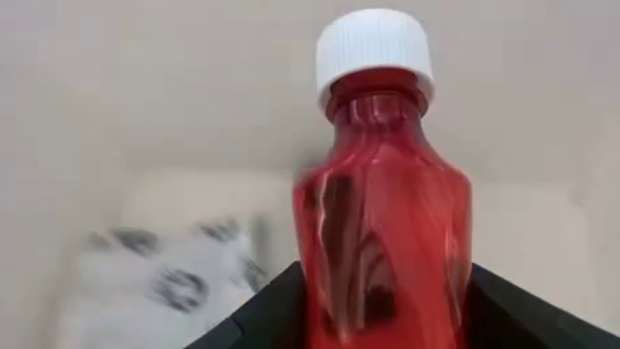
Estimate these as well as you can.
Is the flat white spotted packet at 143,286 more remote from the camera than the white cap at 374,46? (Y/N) Y
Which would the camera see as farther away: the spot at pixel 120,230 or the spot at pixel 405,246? the spot at pixel 120,230
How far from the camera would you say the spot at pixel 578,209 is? 257 millimeters
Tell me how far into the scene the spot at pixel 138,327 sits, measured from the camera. 262 millimeters
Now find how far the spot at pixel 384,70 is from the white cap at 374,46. 5 millimeters
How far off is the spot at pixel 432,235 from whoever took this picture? 78 millimeters
